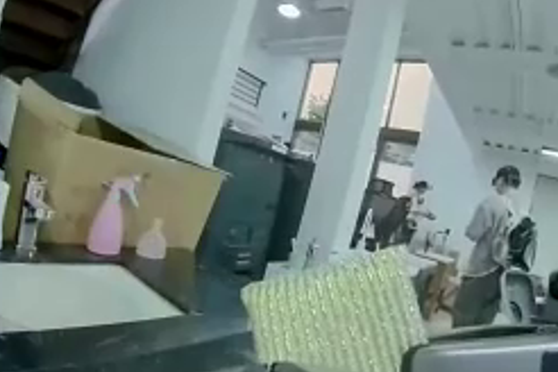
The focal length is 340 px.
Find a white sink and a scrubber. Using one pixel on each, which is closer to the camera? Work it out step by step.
White sink: at (41, 293), depth ~ 54.6 cm
Scrubber: at (336, 311), depth ~ 16.7 cm
Depths: 16.7 < 54.6
Answer: scrubber
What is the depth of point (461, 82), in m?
3.73
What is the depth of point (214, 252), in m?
1.62
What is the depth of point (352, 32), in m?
1.92
